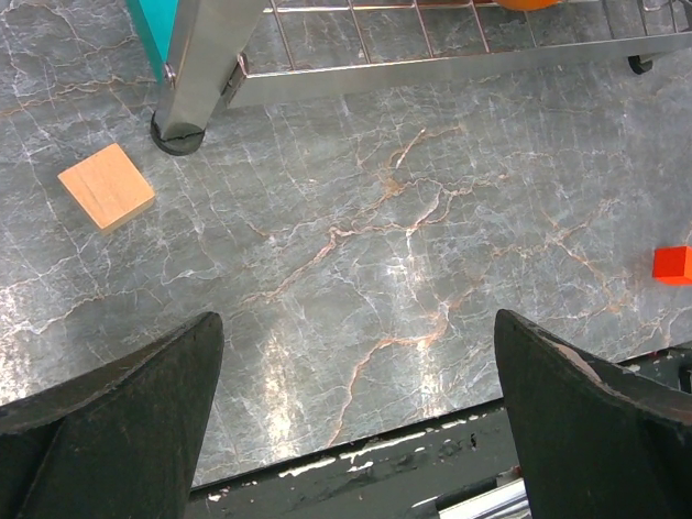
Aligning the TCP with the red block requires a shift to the right.
